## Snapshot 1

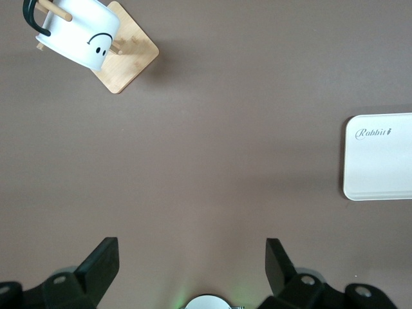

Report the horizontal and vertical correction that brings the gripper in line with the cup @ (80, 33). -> left: 0.166 m, up: 0.218 m
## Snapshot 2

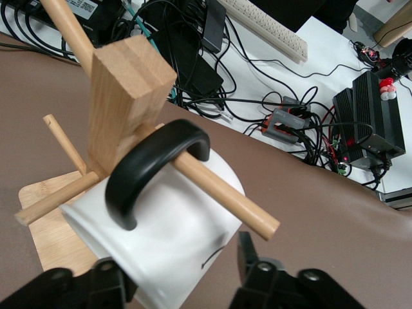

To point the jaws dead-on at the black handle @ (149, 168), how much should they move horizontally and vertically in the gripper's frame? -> left: 0.014 m, up: 0.062 m
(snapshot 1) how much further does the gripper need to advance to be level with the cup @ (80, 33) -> 0.198 m
